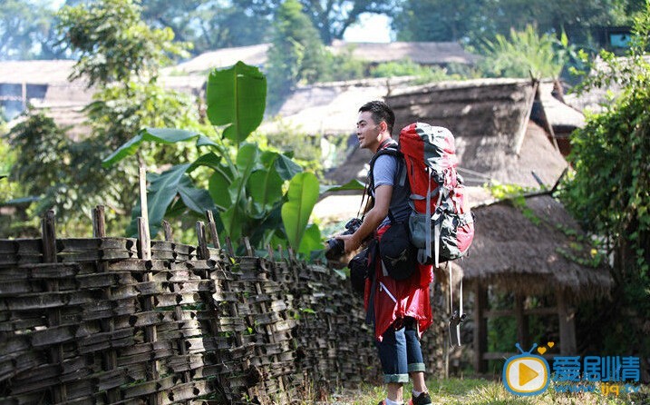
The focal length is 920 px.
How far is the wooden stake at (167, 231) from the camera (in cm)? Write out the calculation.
Edges: (166, 220), (169, 242)
Physical size ≈ 12.5 cm
Size in pixels = √((169 - 166)² + (242 - 220)²) = 22 px
Distance from the camera = focal length × physical size / size in pixels = 920 × 12.5 / 22 = 522.7 cm
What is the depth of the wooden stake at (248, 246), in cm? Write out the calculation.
Edges: (244, 237), (251, 256)
Physical size ≈ 14.8 cm
Size in pixels = √((251 - 244)² + (256 - 237)²) = 20 px
Distance from the camera = focal length × physical size / size in pixels = 920 × 14.8 / 20 = 680.8 cm
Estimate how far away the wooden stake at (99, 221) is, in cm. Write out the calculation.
Edges: (98, 204), (99, 237)
Physical size ≈ 15.9 cm
Size in pixels = √((99 - 98)² + (237 - 204)²) = 33 px
Distance from the camera = focal length × physical size / size in pixels = 920 × 15.9 / 33 = 443.3 cm
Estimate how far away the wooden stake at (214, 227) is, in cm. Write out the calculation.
Edges: (208, 210), (217, 248)
Physical size ≈ 24.9 cm
Size in pixels = √((217 - 208)² + (248 - 210)²) = 39 px
Distance from the camera = focal length × physical size / size in pixels = 920 × 24.9 / 39 = 587.4 cm
